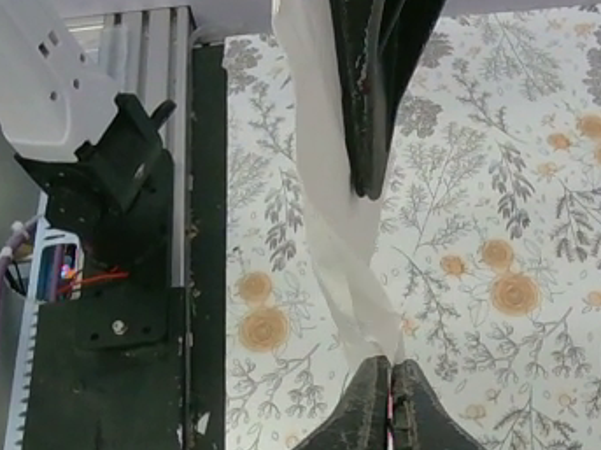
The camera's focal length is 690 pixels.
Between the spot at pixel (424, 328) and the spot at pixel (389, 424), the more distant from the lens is the spot at pixel (424, 328).
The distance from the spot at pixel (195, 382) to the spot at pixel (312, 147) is 41 cm.
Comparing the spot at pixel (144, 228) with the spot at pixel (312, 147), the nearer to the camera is the spot at pixel (312, 147).
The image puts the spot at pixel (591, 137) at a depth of 62 cm.
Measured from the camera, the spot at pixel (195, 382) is 53 cm away.
